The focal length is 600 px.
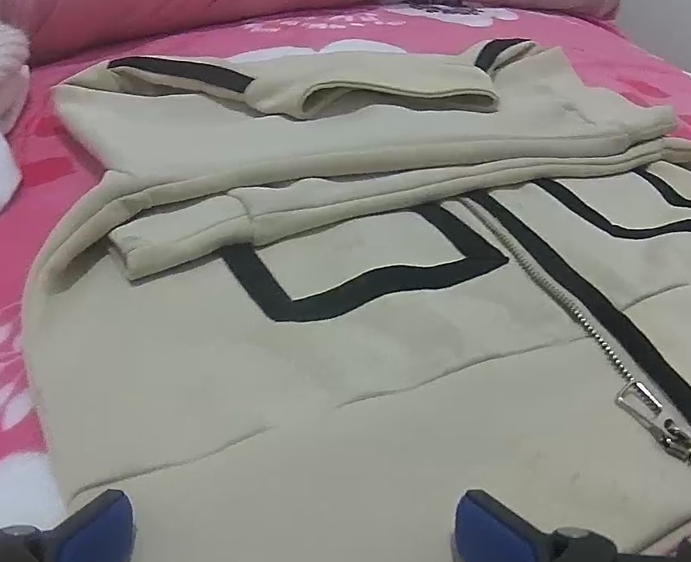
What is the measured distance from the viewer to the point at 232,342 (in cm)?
22.2

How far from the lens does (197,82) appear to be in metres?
0.437

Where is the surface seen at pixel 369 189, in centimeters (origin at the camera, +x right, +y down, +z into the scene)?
(1.3, -4.9, 31.4)

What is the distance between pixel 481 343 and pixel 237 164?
16.8cm

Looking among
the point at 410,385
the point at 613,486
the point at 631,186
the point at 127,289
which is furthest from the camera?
the point at 631,186

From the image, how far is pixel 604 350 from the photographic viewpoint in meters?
0.220

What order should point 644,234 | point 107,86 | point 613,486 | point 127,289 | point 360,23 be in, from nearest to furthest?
point 613,486
point 127,289
point 644,234
point 107,86
point 360,23

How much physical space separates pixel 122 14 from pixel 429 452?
2.005 feet

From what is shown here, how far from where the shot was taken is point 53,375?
0.640 feet

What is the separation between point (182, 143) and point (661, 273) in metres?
0.281

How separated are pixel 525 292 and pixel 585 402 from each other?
67 millimetres

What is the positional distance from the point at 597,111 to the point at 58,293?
1.353 feet

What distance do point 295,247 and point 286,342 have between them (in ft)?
0.225

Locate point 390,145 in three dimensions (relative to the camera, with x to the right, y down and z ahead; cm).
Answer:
(2.7, -8.1, 34.8)

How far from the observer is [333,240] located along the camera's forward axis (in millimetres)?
284

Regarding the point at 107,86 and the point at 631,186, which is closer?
the point at 631,186

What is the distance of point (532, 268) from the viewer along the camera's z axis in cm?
26.6

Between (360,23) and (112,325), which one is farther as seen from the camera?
(360,23)

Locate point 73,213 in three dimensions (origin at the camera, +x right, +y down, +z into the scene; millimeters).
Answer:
(-127, -35, 260)

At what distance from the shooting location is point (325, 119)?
40.7 cm

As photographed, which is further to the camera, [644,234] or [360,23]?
[360,23]

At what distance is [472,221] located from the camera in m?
0.305

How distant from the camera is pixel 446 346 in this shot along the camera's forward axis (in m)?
0.219
